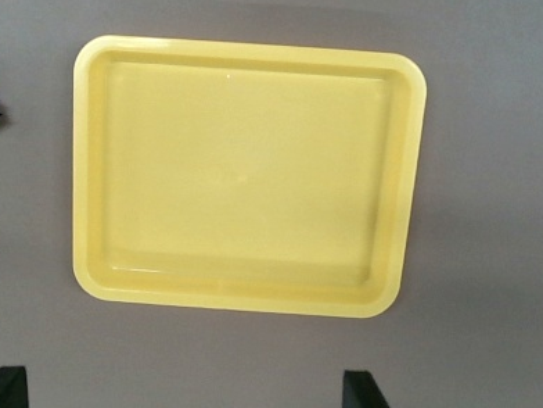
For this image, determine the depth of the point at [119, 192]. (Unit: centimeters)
The depth is 54.4 cm.
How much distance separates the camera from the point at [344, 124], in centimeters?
Roughly 54.0 cm.
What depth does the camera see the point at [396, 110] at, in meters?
0.532 m or so.
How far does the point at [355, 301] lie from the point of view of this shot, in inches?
Somewhere near 22.0 in.
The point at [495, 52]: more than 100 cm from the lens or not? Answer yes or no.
no
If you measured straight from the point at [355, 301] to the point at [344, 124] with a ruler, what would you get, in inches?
Just about 7.1 in.
